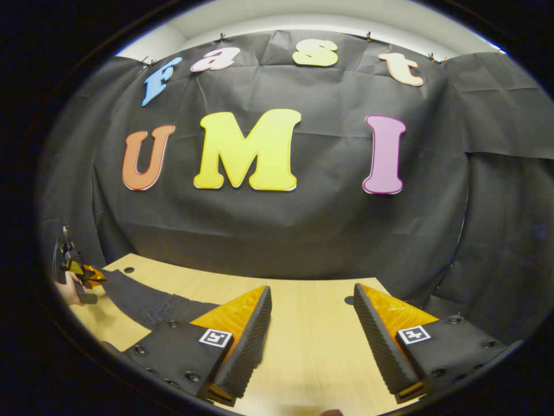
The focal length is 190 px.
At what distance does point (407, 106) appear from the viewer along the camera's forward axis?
0.559m

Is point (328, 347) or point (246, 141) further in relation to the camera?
point (246, 141)

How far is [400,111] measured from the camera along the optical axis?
1.863 ft

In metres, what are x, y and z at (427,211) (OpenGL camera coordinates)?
(0.644, -0.014, -0.614)

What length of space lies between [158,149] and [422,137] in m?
1.164

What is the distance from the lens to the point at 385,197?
62.8 cm

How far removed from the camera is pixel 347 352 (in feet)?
0.975

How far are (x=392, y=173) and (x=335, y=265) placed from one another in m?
0.473

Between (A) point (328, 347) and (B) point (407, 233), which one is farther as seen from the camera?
(B) point (407, 233)

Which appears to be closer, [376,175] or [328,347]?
[328,347]

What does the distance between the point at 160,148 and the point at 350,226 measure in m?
0.896

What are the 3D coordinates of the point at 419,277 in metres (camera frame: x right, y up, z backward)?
(0.682, -0.389, -0.657)

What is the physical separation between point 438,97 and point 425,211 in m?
0.725

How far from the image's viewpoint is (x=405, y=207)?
0.624 m

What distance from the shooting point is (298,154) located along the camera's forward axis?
64.0 cm

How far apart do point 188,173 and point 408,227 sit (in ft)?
3.096

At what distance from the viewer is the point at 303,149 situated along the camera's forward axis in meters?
0.636

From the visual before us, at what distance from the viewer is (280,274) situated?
0.714 meters

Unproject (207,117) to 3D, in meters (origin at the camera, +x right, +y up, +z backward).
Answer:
(-0.304, 0.418, -0.651)

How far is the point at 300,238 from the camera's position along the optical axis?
68.2 centimetres

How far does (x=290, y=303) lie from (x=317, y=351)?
22.8cm
